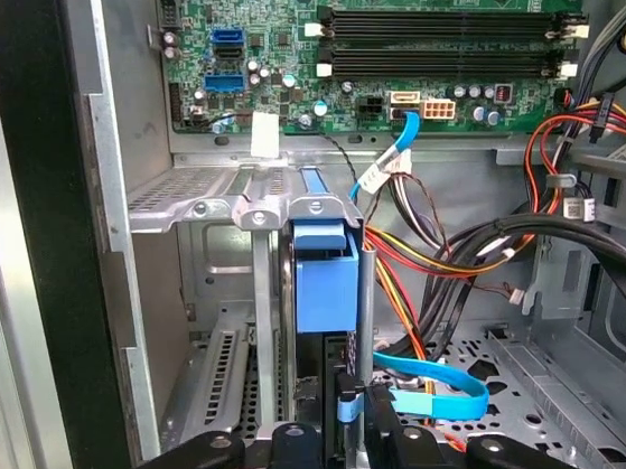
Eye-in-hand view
[request] Range to point (x=601, y=465), in centimeters?
[reply] 20.5 centimetres
[request] How far into the scene is point (x=149, y=264), counting from the camera, in centimeters?
[reply] 22.7 centimetres
[request] closer to camera: point (x=614, y=30) or point (x=183, y=463)?
[reply] point (x=183, y=463)
[request] What's the depth of point (x=77, y=147) in this frame, in centimeters?
[reply] 11.5 centimetres
[request] Checking: how far is point (x=598, y=421) from my camera right now, in centimeters?
[reply] 24.2 centimetres
